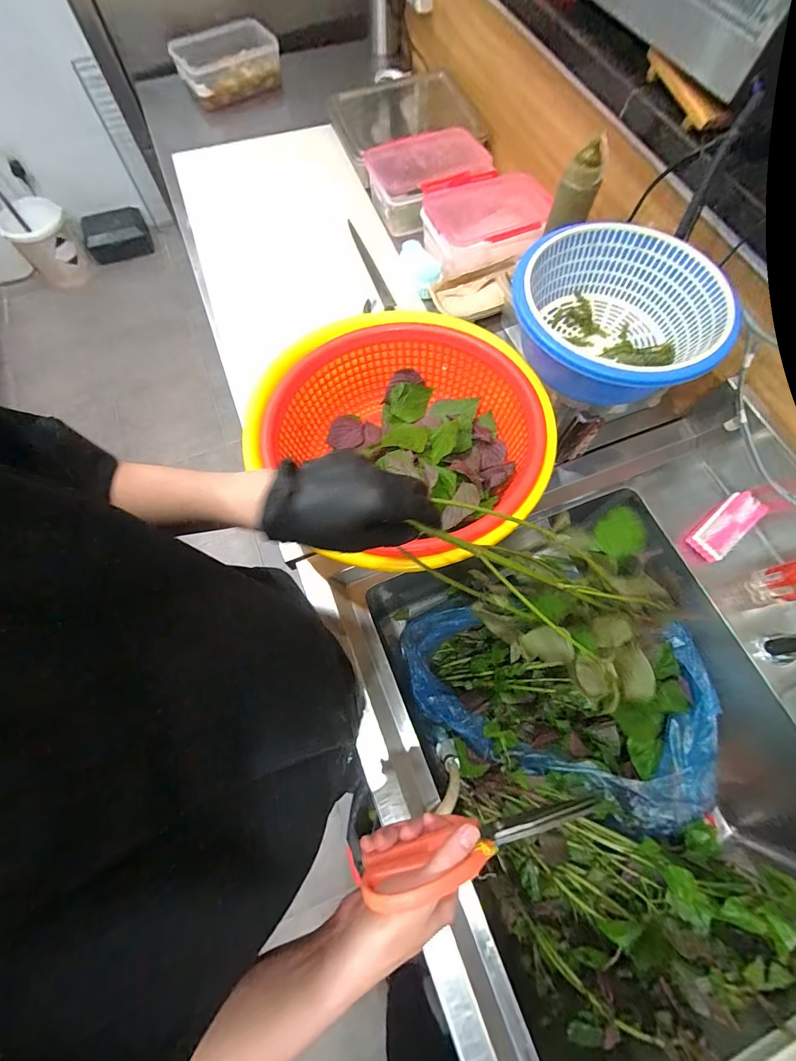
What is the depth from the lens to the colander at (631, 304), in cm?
56.4
